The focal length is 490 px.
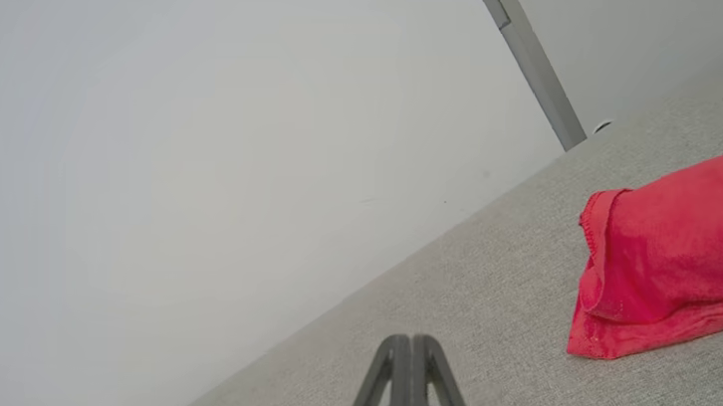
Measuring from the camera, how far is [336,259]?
65.0 centimetres

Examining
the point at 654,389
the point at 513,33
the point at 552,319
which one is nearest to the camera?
the point at 654,389

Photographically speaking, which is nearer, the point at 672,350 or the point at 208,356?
the point at 672,350

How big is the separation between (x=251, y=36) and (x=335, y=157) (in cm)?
16.1

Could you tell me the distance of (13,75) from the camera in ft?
1.875

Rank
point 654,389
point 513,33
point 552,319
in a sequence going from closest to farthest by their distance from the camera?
point 654,389, point 552,319, point 513,33

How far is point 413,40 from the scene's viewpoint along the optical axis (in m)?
0.574

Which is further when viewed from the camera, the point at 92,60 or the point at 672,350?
the point at 92,60

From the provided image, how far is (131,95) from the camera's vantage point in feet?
1.932

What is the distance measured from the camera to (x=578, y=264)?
27.9 centimetres

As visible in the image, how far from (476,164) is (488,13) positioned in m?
0.172

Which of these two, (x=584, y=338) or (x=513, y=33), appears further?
(x=513, y=33)

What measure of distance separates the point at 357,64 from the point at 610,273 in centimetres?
43.0

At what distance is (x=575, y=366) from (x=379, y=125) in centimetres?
42.8

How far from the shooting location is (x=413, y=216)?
0.639 m

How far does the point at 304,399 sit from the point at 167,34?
42.9cm

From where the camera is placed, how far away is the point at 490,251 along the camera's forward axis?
1.162 ft

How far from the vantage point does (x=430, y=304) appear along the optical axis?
0.350m

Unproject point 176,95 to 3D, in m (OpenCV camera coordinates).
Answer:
(-0.208, -0.120, 0.592)

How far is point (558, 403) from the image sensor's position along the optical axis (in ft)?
0.705

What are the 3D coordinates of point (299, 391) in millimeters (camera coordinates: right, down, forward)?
(-49, 147, 373)

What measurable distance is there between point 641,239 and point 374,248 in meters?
0.452

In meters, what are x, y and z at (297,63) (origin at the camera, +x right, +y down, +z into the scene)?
(-0.072, -0.156, 0.588)
